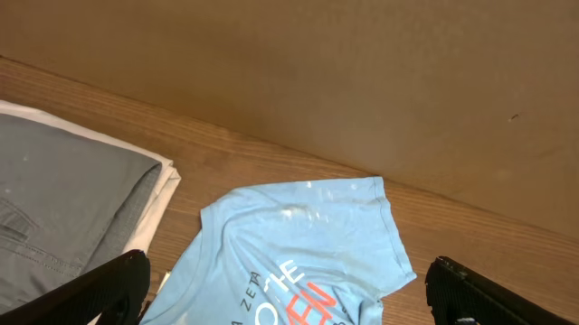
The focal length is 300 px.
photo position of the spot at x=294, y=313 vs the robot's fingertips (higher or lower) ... lower
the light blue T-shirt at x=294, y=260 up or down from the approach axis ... down
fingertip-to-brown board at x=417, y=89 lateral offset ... right: 15.1 centimetres
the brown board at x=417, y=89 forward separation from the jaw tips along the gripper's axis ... 28.2 centimetres
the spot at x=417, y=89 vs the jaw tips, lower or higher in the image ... higher
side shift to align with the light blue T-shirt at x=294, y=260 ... right: 0.6 centimetres
